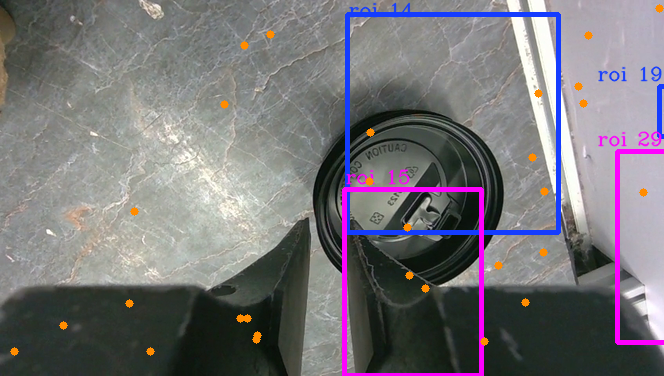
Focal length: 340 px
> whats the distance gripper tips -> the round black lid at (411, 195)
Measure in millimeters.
54
